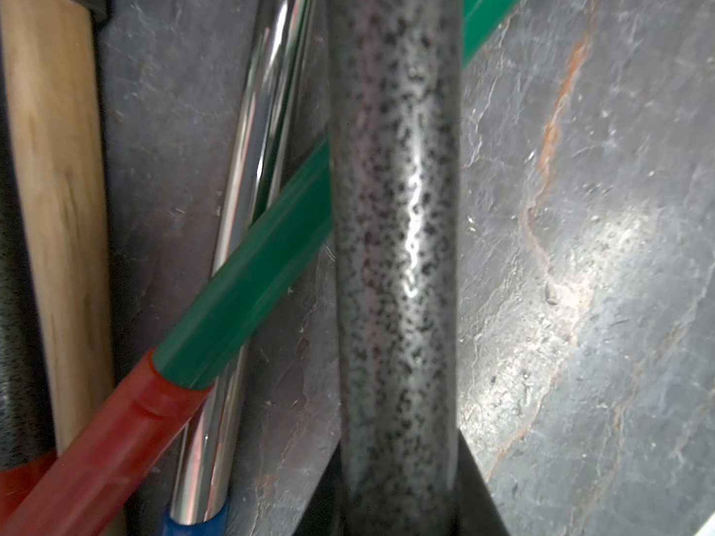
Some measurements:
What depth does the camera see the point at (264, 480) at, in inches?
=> roughly 6.6 inches
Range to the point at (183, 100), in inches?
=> roughly 6.5 inches
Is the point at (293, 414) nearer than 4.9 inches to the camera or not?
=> no
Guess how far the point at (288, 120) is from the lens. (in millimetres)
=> roughly 141 millimetres
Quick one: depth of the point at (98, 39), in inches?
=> roughly 6.8 inches
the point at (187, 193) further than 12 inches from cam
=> no
